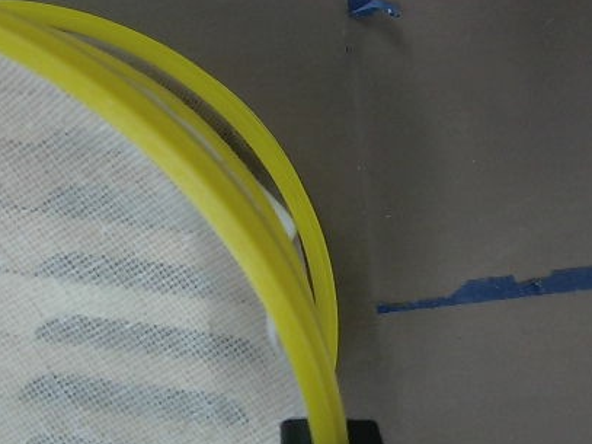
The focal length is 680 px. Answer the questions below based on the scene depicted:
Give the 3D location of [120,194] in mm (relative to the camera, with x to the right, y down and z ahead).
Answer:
(-44, -7, 168)

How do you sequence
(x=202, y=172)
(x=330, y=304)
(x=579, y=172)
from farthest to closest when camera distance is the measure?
(x=579, y=172) > (x=330, y=304) > (x=202, y=172)

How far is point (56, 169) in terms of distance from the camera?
167mm

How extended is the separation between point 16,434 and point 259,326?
7.4cm

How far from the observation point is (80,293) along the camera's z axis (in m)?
0.176

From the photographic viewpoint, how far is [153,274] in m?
0.173

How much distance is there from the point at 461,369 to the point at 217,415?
0.491 ft

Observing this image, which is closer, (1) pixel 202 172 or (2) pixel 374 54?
(1) pixel 202 172

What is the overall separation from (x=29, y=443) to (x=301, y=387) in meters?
0.087

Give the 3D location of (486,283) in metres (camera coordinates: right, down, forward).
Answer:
(0.081, 0.026, 0.292)

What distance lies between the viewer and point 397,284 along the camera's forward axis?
291 mm

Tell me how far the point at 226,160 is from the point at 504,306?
187mm

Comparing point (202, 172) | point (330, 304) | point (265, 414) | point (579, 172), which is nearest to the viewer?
point (202, 172)

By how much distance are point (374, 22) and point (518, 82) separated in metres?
0.065

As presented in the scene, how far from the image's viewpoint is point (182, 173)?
130mm

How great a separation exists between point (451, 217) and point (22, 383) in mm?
182

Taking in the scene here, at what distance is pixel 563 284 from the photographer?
0.293 m

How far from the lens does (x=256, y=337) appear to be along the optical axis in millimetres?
172

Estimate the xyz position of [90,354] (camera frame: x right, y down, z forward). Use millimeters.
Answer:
(-54, 35, 179)

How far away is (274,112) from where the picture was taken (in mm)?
282

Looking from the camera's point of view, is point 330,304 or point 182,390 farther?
point 330,304

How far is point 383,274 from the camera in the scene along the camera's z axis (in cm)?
29.0

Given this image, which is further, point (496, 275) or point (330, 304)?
point (496, 275)
